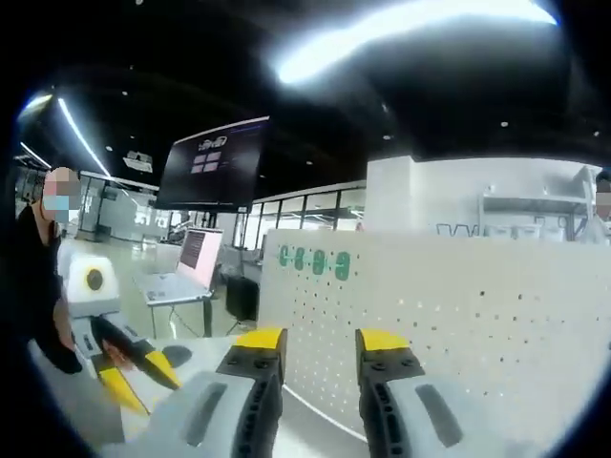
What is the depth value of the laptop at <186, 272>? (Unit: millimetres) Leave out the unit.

727

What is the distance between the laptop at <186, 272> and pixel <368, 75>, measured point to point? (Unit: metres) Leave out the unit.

2.264

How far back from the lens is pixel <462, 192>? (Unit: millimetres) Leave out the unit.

2065

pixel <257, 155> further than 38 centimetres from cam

yes

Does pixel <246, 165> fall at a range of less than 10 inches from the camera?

no

